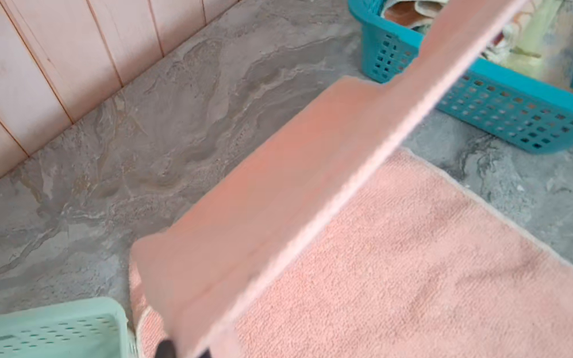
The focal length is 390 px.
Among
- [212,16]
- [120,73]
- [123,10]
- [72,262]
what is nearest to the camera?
[72,262]

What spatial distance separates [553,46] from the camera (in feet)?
1.631

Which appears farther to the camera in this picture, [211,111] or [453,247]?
[211,111]

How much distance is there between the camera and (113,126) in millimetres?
421

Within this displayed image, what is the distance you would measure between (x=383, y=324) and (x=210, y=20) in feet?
1.286

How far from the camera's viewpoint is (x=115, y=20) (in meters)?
0.388

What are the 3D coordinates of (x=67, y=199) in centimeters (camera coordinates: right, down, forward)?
(-23.6, 2.3, 37.9)

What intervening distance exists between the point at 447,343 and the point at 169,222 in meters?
0.258

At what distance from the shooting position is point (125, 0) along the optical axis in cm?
38.3

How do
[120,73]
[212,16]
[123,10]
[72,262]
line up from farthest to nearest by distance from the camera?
[212,16]
[120,73]
[123,10]
[72,262]

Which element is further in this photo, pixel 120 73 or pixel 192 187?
pixel 120 73

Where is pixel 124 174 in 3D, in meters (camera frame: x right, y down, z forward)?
(-0.179, -0.002, 0.399)

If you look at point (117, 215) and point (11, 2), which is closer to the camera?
point (11, 2)

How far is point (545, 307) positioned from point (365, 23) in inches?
10.63

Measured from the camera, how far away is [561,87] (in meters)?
0.480

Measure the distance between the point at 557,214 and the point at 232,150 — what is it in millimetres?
305

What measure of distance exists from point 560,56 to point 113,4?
48.0 centimetres

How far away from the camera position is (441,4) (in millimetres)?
432

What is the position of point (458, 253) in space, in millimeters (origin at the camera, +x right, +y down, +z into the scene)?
(147, 60, 415)

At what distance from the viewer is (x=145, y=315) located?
0.340 metres

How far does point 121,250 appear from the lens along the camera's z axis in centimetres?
36.7

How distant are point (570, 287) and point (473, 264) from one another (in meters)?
0.071

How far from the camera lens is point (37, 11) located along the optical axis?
0.308 m
